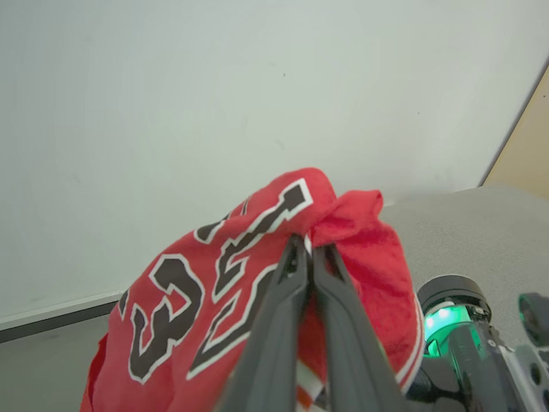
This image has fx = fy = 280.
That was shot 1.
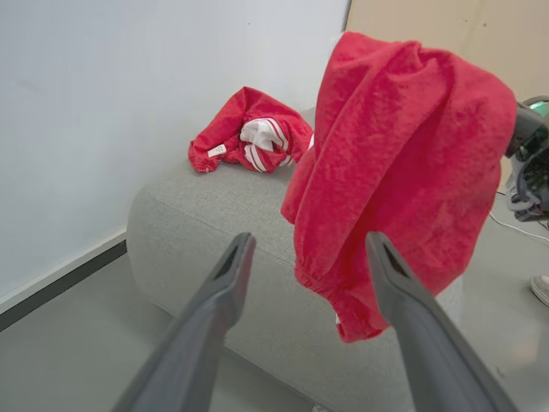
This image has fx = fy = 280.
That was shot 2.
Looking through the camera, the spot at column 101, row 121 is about 61.0cm away.
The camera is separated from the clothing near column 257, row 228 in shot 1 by 11.1cm.
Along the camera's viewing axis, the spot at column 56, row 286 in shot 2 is 64.3cm out.
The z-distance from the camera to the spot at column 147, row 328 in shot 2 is 61.2cm.
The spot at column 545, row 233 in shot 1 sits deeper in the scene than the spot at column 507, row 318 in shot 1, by 22.6cm.
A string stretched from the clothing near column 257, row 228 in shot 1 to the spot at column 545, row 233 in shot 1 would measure 87.9cm.
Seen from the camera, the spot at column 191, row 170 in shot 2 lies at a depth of 49.8cm.
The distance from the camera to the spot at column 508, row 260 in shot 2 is 90.0cm.
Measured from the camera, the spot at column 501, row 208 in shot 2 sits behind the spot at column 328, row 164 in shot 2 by 101.1cm.
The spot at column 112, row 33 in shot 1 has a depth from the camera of 47.1cm.
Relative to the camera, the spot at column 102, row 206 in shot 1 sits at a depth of 59.5cm.
